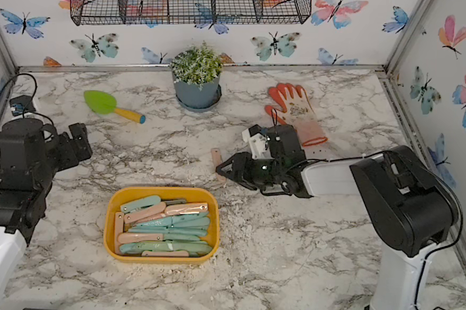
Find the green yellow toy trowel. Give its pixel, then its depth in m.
(102, 102), 1.161 m
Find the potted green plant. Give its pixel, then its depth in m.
(197, 69), 1.010 m
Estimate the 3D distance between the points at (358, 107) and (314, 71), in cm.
17.7
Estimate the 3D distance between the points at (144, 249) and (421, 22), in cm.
94.9
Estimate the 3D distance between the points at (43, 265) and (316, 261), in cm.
59.1
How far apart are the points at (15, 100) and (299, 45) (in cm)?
86.6
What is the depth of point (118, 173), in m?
1.01
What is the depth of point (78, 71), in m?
1.25
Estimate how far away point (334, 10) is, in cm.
113.3
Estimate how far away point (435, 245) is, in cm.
55.2
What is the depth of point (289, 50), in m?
1.24
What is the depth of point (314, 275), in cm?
85.0
